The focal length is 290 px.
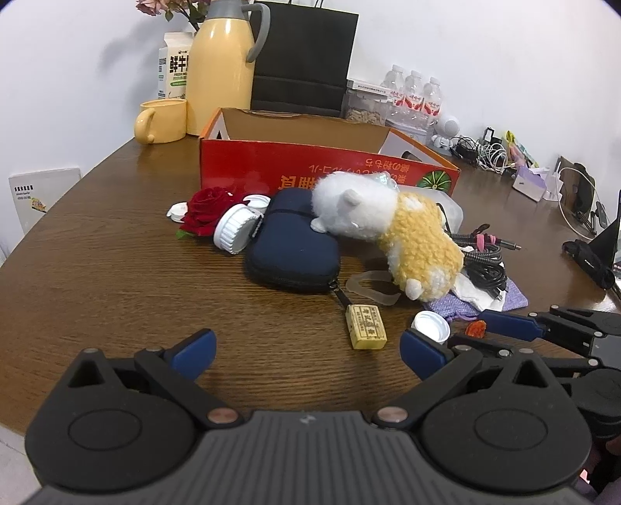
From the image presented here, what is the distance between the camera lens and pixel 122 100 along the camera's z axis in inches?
24.69

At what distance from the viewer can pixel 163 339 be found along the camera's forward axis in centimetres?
16.3

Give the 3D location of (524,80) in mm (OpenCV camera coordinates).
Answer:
(789, -653, 680)

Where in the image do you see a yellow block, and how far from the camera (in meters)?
(366, 326), 0.185 meters

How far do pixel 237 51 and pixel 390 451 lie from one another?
59.3cm

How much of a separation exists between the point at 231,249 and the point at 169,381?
163mm

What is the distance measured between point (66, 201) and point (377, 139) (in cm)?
53.9

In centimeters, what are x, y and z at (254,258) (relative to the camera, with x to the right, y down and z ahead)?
(-3.9, -0.1, 20.6)

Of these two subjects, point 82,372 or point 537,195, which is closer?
point 82,372

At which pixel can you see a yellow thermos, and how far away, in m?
(221,66), 0.437 m

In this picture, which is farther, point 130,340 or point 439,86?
point 439,86

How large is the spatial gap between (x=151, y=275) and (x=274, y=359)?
11.9cm

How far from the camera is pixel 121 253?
0.715 feet

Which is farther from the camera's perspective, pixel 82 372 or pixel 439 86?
pixel 439 86

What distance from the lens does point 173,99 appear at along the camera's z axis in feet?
1.594

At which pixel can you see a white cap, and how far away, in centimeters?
(431, 325), 19.6 centimeters

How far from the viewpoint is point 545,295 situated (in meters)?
0.270

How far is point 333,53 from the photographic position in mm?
558

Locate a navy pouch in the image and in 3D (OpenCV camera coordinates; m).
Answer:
[291, 253], at (-0.012, -0.005, 0.212)

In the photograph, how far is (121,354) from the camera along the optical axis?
0.146m

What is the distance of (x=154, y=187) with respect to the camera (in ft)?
1.056

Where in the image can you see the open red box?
[318,171]
